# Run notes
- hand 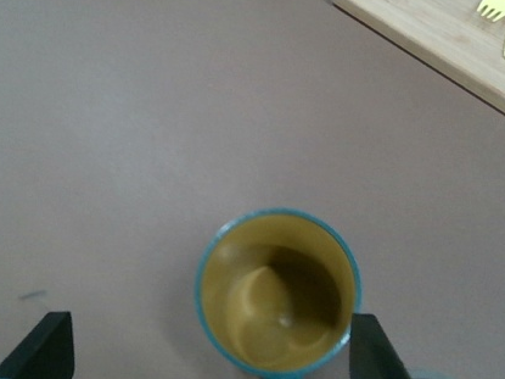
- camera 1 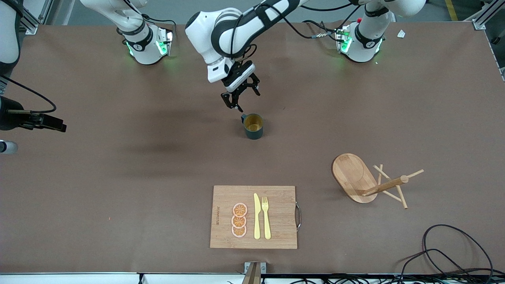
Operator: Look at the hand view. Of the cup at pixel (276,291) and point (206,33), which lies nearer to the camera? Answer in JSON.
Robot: {"result": "cup at pixel (276,291)"}
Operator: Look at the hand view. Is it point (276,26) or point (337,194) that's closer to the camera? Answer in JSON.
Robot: {"result": "point (337,194)"}
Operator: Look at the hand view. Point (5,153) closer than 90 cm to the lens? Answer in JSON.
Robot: {"result": true}
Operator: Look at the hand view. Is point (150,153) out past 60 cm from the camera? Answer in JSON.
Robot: {"result": false}
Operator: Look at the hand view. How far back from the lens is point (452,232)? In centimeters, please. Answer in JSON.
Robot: {"result_cm": 34.2}
